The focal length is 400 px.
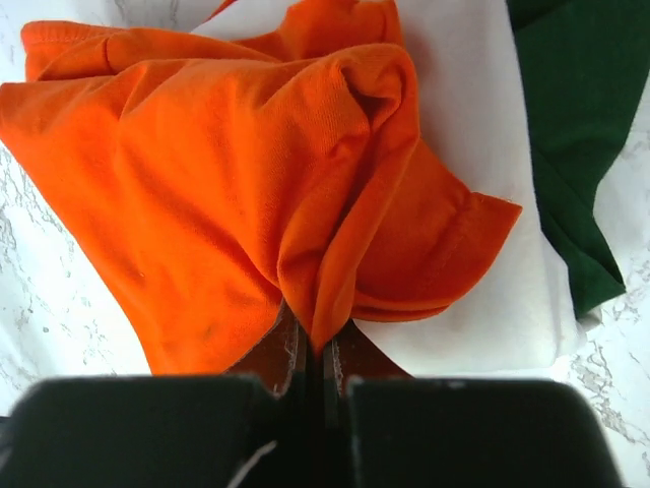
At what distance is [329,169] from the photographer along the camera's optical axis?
12.6 centimetres

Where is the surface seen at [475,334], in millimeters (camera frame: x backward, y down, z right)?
(-188, 43, 73)

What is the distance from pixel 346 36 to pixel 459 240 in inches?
3.73

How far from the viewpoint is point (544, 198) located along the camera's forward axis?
176 mm

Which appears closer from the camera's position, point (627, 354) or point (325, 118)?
point (325, 118)

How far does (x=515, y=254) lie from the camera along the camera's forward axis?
173 mm

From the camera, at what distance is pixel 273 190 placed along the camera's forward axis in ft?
0.434

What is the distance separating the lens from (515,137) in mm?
163

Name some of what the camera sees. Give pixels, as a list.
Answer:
- cloth (234, 173)

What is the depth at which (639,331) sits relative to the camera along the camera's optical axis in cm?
20.9

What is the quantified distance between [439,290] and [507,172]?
0.060 meters

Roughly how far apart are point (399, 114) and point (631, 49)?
0.108 meters

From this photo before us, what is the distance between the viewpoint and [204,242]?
0.519 feet

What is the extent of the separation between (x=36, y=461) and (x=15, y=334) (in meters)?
0.540

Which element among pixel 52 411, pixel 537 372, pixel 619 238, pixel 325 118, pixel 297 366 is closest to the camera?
pixel 52 411

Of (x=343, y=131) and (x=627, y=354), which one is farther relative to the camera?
(x=627, y=354)

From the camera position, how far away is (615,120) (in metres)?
0.165

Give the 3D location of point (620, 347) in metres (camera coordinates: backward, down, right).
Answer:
(-0.217, 0.056, 0.164)
